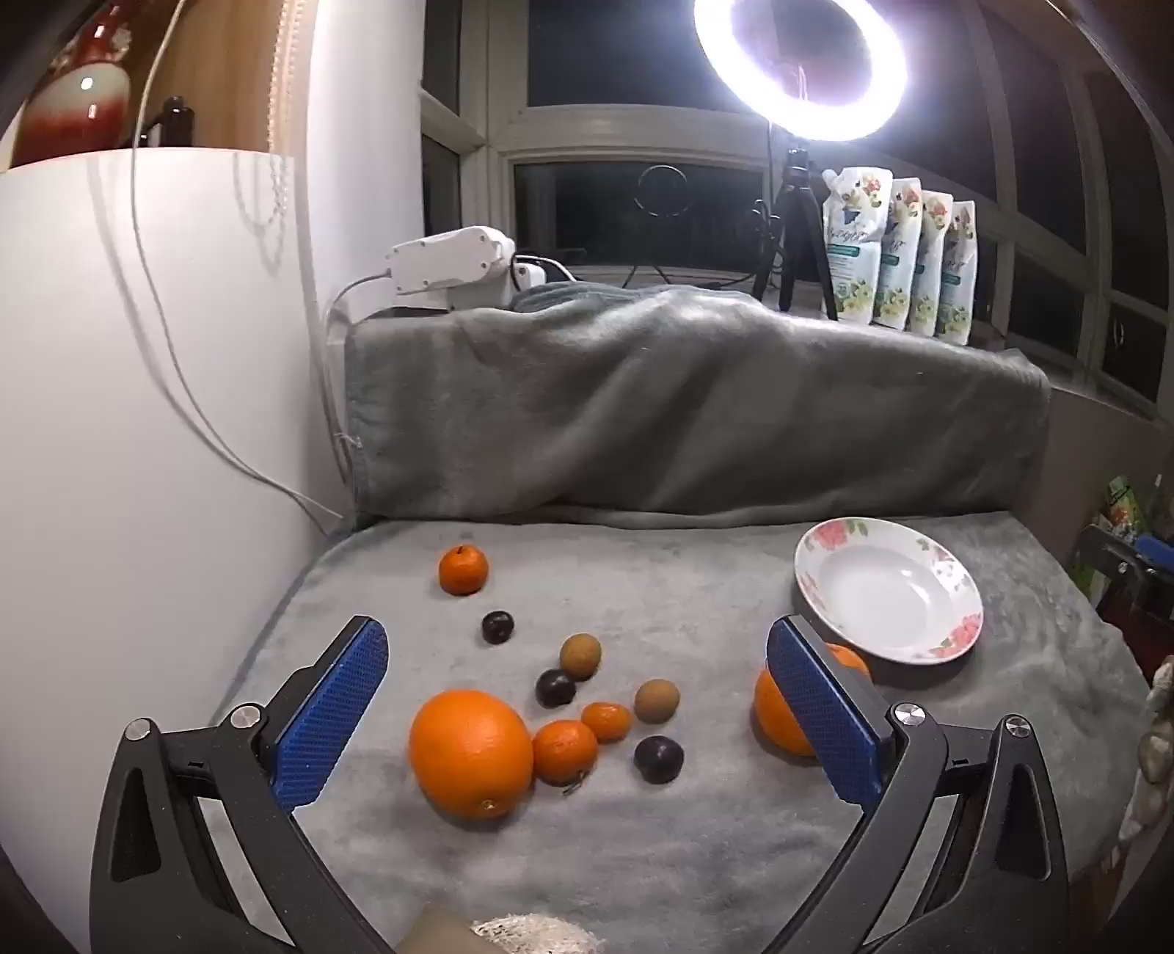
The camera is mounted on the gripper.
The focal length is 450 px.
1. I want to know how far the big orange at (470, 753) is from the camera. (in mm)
178 millimeters
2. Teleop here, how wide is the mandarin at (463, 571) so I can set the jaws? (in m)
0.042 meters
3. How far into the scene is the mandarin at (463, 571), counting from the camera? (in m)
0.343 meters
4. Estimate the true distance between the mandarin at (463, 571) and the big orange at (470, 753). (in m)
0.179 meters
